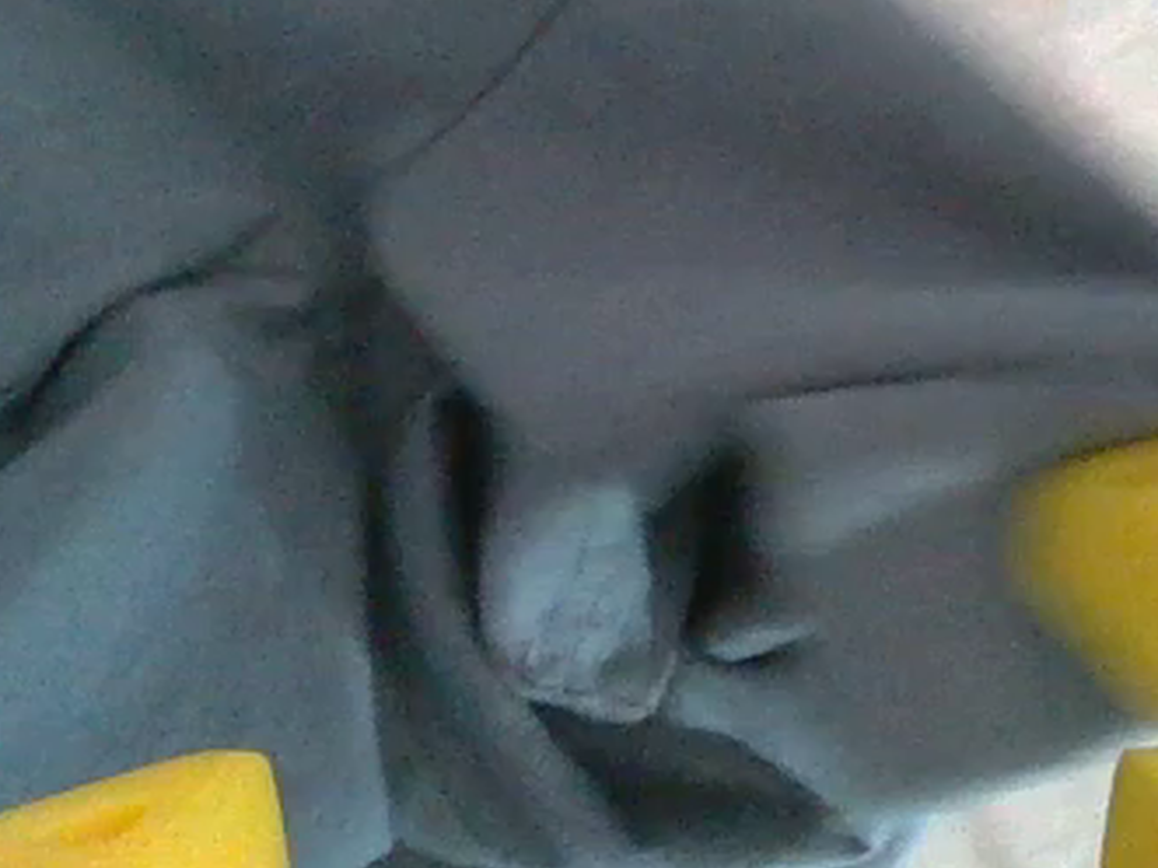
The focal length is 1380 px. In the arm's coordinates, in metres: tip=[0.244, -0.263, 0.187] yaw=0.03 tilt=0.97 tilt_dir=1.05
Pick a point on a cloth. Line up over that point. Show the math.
Cloth: pixel (278, 229)
Where the gripper would land: (55, 795)
Gap right in the picture ≈ 0.012 m
Gap up in the picture ≈ 0.086 m
Picture right, in the arm's axes = (cos(yaw), sin(yaw)) = (cos(0.03), sin(0.03)) = (1.000, 0.030)
Picture up, in the arm's axes = (-sin(yaw), cos(yaw)) = (-0.030, 1.000)
Move = gap right * picture right + gap up * picture up = 0.012 * (1.000, 0.030) + 0.086 * (-0.030, 1.000) = (0.009, 0.086) m
New position = tip + move = (0.244, -0.263) + (0.009, 0.086) = (0.253, -0.177) m
Distance to move = sqrt(0.009^2 + 0.086^2) = 0.086 m
Lined up to begin with (within 0.02 m)? 0.086 >= 0.02, so no
